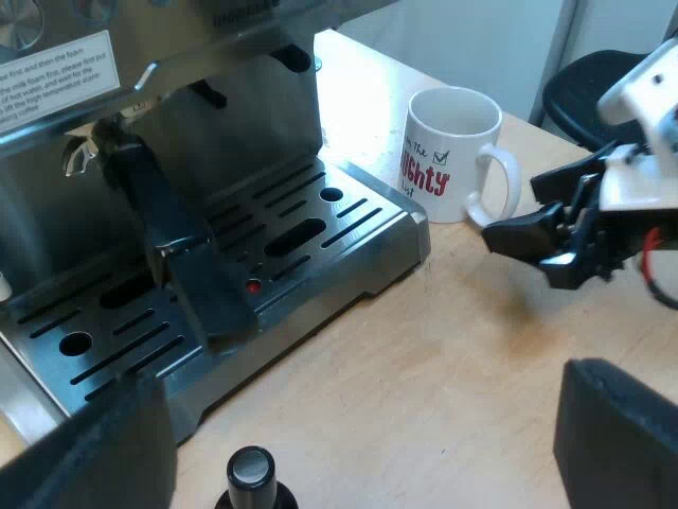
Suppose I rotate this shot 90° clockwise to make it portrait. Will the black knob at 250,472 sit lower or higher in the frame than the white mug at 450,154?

Higher

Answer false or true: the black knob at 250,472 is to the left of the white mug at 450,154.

True

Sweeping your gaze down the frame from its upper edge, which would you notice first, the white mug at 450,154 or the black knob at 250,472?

The white mug

